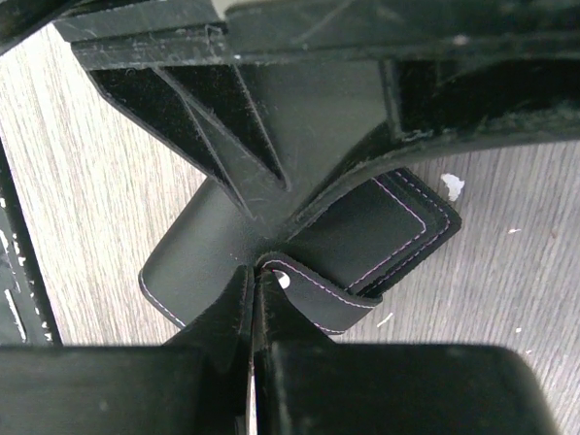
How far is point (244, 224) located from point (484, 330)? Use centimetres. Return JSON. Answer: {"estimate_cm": 10.6}
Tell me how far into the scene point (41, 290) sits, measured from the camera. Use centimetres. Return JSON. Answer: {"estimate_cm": 21.9}
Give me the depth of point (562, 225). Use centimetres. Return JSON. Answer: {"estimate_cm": 14.8}
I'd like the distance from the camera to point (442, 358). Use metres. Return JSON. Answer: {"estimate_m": 0.033}
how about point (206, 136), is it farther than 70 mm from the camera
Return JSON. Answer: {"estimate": true}
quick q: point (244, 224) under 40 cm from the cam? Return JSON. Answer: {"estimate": true}
